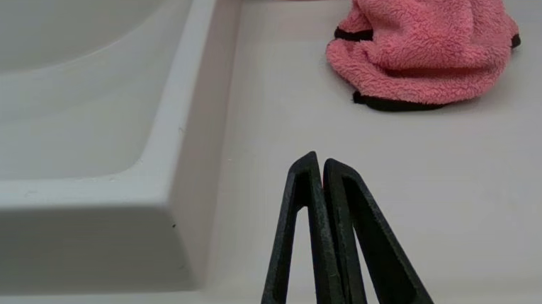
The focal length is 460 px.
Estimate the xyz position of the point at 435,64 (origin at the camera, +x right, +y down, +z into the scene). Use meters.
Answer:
(0.104, -0.055, 0.288)

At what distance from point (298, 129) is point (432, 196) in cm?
9.4

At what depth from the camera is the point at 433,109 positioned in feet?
0.978

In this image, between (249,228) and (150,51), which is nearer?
(249,228)

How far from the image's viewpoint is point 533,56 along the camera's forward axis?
33.7cm

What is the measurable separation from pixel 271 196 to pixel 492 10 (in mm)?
196

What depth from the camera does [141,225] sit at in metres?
0.185

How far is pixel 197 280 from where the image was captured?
0.204m

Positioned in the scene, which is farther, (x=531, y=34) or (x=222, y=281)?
(x=531, y=34)

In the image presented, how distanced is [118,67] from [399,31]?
0.238 metres

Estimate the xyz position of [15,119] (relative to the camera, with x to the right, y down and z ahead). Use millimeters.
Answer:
(-221, -28, 409)

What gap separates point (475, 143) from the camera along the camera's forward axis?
273 millimetres

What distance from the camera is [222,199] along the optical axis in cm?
25.4

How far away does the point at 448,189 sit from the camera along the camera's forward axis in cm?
24.7

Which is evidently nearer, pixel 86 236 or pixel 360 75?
pixel 86 236

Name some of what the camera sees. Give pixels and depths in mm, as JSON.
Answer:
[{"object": "towel", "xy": [422, 25], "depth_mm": 286}]

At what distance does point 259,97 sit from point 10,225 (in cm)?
17.9

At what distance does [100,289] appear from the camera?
207 mm
